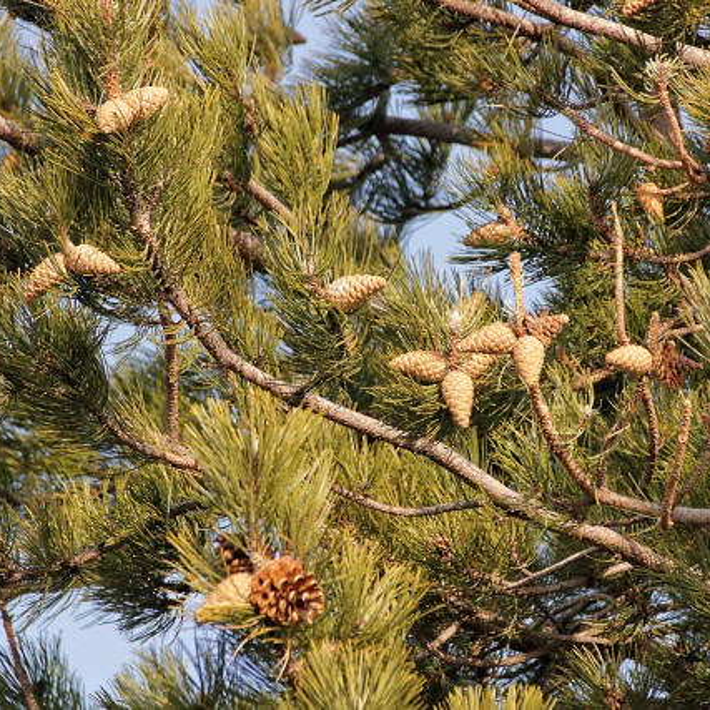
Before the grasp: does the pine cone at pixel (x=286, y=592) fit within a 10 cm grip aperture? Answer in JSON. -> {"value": true}
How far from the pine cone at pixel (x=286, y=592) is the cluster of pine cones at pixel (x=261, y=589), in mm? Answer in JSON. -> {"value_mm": 23}
